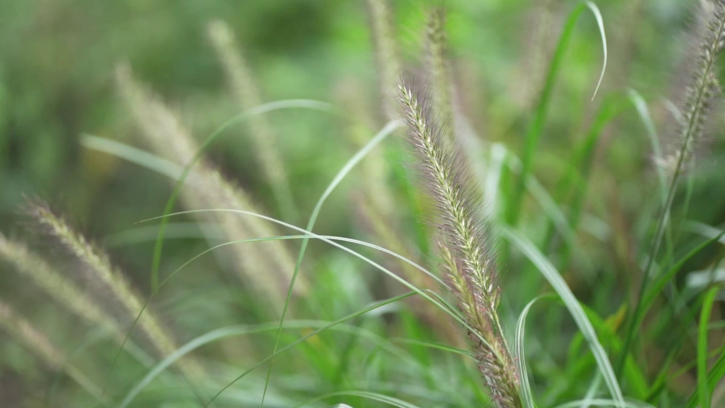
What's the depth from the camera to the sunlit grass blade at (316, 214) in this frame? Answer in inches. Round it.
12

